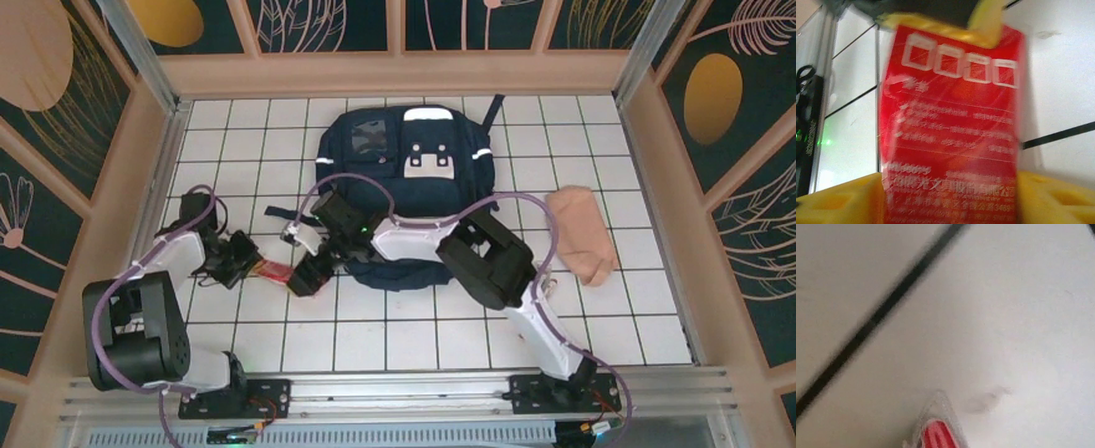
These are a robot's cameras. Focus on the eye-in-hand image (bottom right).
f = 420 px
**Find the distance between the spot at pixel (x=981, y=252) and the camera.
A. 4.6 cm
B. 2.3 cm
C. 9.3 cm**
C

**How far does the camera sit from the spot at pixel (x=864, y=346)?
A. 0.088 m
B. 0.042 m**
A

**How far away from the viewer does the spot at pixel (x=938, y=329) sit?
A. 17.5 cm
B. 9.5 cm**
B

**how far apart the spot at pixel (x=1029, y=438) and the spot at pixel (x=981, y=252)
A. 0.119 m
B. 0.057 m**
B

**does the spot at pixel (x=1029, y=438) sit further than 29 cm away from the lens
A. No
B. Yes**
A

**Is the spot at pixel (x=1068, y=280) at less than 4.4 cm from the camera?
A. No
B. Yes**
A

